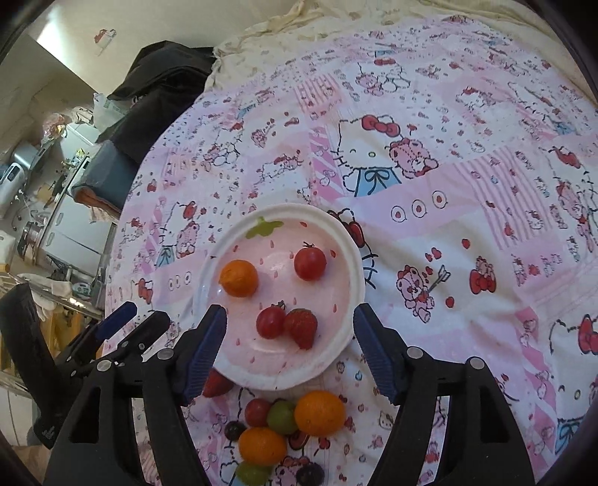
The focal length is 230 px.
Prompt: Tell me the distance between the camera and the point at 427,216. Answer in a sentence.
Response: That's 182 millimeters.

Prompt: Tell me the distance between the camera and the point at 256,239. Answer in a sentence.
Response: That's 283 millimeters.

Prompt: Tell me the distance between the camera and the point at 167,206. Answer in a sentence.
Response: That's 397 millimeters.

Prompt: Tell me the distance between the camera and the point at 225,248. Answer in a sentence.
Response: That's 285 millimeters.

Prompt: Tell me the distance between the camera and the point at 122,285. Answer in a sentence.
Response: That's 355 millimeters.

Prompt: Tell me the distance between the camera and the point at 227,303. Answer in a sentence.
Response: That's 268 millimeters.

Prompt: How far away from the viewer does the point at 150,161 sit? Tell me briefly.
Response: 444 millimeters or so.

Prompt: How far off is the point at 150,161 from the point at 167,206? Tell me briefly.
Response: 161 millimeters

